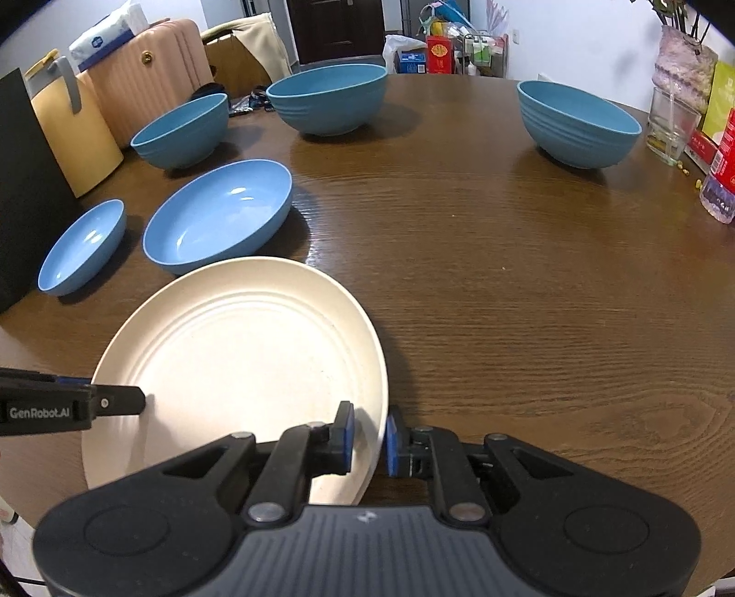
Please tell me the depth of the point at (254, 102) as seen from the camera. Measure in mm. Looks like 485 mm.
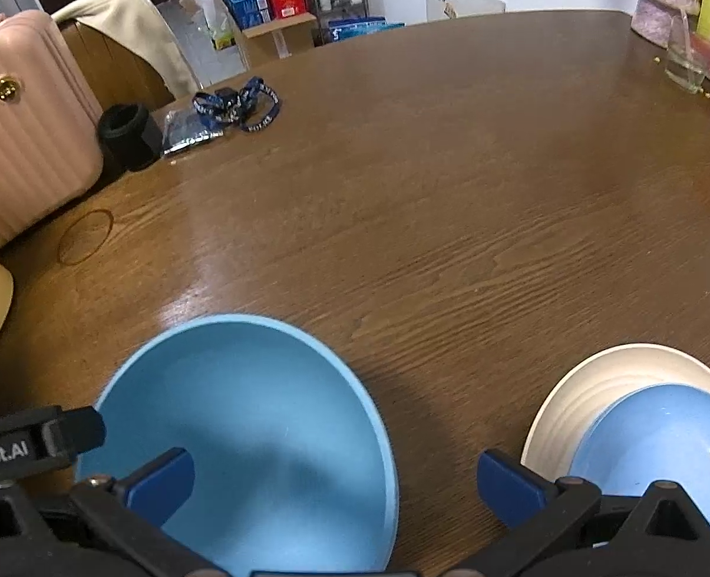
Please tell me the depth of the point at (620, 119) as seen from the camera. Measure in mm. Looks like 438 mm.
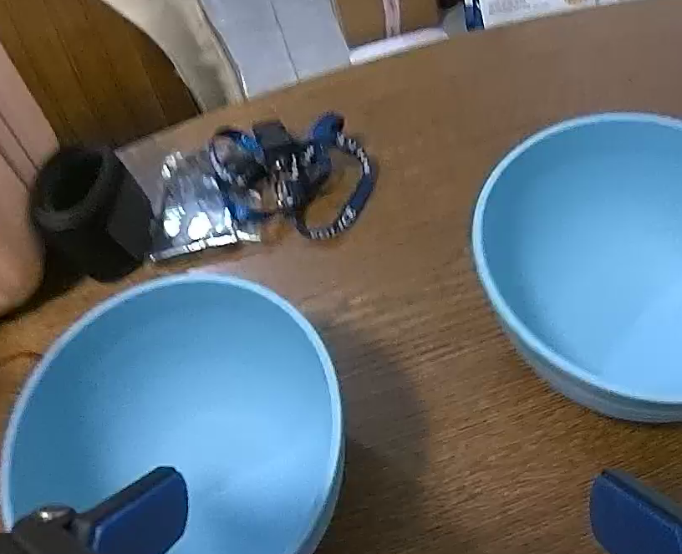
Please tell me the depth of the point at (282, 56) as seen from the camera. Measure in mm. Looks like 1946 mm.
